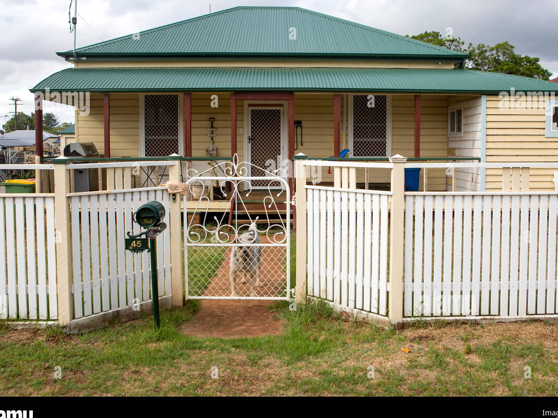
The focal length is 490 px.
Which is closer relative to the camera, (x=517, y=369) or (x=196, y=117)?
(x=517, y=369)

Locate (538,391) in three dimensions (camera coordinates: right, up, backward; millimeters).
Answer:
(1861, -1308, -3497)

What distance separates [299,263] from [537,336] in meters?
2.36

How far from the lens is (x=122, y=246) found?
16.1ft

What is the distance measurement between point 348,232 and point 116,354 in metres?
2.38

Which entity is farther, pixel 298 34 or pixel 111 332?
pixel 298 34

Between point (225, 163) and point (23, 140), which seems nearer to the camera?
point (225, 163)

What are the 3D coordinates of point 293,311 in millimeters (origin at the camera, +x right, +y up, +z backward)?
(150, -1085, -5202)

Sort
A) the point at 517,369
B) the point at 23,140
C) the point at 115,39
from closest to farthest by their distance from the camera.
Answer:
the point at 517,369, the point at 115,39, the point at 23,140

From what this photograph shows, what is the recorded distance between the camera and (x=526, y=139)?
1166 centimetres

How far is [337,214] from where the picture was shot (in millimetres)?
4911

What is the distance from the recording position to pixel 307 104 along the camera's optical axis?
13.1 metres

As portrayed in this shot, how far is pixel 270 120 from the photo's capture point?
13.2 meters

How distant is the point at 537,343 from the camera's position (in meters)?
4.28

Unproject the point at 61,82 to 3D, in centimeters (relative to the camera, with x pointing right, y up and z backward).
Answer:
(-512, 299, -1165)

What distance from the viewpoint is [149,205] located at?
460 centimetres

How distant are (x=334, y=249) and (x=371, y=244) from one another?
42 cm

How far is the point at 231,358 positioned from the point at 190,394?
2.18ft

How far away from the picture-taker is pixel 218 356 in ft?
14.0

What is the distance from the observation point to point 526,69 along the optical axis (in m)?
30.1

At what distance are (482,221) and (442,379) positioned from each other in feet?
5.80

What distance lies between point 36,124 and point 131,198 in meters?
8.15

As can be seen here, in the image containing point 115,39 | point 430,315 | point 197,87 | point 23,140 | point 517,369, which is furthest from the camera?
point 23,140
